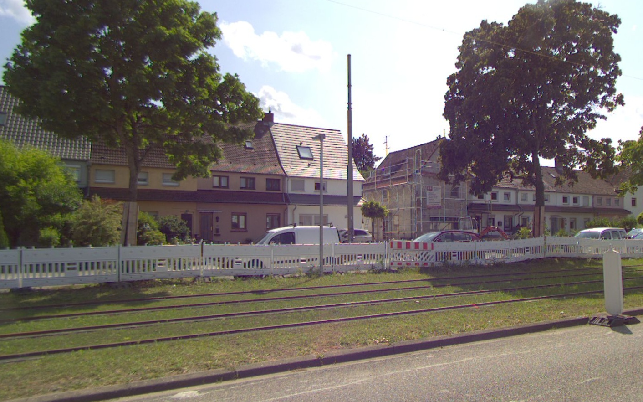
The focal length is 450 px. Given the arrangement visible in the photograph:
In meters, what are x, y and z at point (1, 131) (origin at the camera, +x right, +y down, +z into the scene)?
(-18.95, -3.97, 29.14)

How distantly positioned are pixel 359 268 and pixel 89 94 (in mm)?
9497

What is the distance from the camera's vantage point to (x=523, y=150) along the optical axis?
2344cm

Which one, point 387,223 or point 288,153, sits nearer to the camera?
point 288,153

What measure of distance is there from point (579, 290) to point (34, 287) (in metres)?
13.5

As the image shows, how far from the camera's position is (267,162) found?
115ft

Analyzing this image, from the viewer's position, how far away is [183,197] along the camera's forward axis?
30898 millimetres

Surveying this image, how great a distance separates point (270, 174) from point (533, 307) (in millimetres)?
27528

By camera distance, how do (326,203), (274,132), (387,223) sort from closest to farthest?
1. (326,203)
2. (274,132)
3. (387,223)

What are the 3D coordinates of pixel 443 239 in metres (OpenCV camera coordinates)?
(4.90, 1.47, 17.59)

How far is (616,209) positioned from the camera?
5096cm

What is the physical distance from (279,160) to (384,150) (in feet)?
54.2

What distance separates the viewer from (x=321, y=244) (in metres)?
15.4

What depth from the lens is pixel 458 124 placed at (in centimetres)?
1915

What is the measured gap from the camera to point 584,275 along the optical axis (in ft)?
44.7

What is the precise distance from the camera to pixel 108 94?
12.8 m

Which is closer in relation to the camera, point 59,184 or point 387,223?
point 59,184

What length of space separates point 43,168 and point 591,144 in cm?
2795

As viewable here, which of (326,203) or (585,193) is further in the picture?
(585,193)

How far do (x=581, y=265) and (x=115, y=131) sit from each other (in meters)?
17.4

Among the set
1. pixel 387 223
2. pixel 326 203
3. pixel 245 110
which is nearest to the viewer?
pixel 245 110

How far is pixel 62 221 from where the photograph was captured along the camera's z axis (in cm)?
2160

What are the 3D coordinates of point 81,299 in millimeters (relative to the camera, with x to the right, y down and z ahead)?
(-5246, 2088, 10436)
